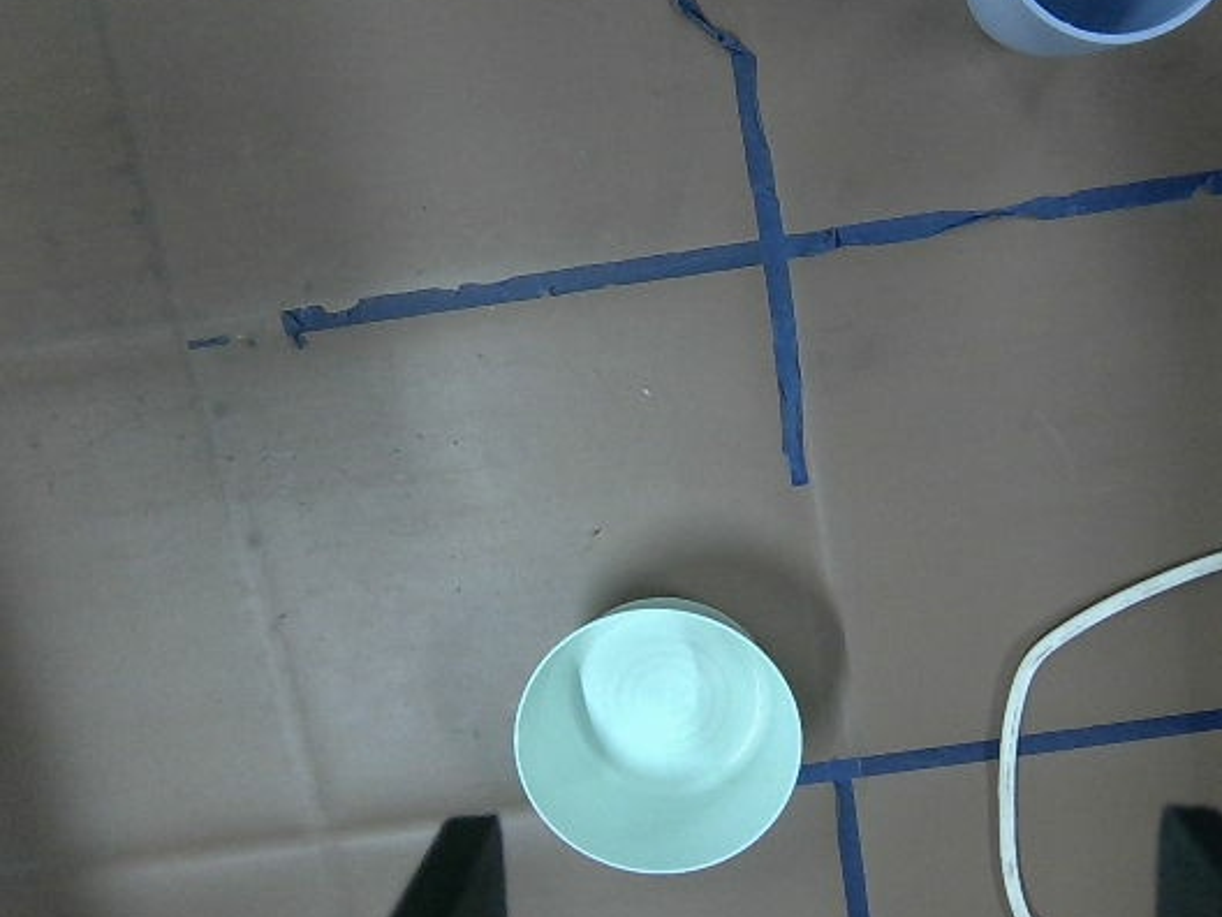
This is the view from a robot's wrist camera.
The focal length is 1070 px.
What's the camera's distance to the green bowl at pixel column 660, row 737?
Approximately 486 mm.
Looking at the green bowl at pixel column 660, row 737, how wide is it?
Approximately 118 mm.
